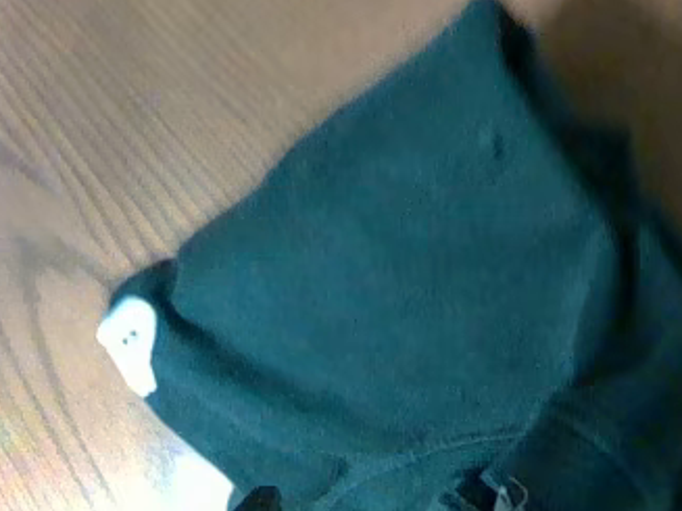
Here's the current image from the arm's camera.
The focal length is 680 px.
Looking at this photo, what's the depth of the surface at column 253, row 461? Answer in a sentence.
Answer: Seen from the camera, the surface at column 253, row 461 lies at a depth of 20.5 cm.
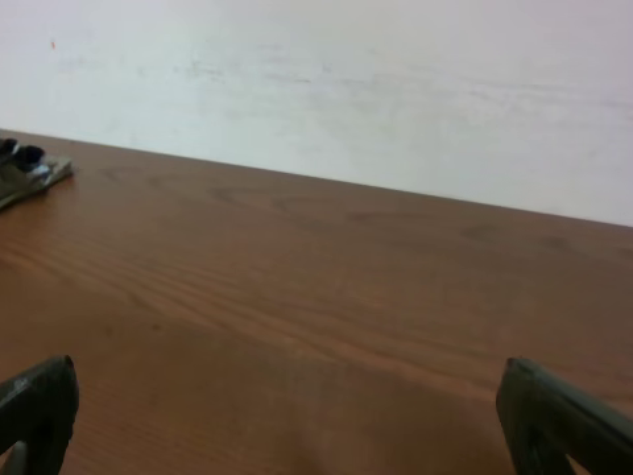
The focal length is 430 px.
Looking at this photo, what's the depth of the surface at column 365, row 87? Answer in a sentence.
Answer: Seen from the camera, the surface at column 365, row 87 lies at a depth of 56.7 cm.
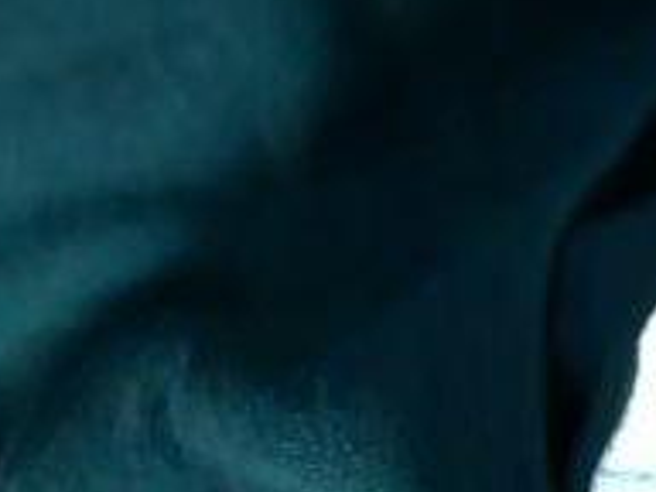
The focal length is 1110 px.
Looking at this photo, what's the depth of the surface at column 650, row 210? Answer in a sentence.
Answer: Seen from the camera, the surface at column 650, row 210 lies at a depth of 11.9 cm.
